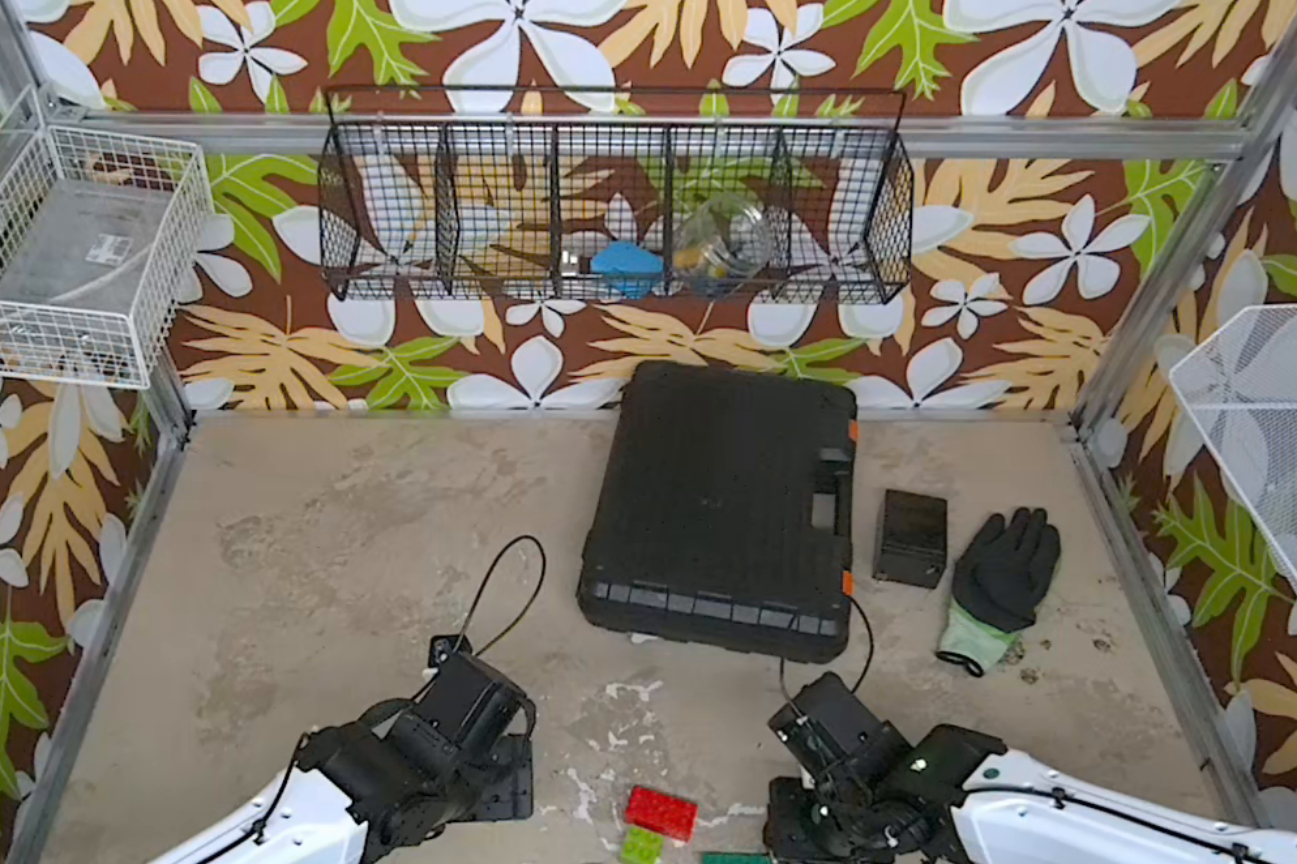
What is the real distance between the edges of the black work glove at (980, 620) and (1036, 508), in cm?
16.8
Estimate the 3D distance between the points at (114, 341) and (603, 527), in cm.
51.0
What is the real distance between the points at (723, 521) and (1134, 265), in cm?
56.2
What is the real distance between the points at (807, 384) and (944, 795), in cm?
71.2
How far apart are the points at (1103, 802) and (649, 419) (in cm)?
70.8
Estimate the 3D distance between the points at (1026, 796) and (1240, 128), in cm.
76.8
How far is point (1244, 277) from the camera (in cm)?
98.5
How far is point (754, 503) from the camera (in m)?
1.040
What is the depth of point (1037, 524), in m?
1.106
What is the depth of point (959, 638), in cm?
100.4
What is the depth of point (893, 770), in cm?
64.2
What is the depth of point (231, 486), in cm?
116.8
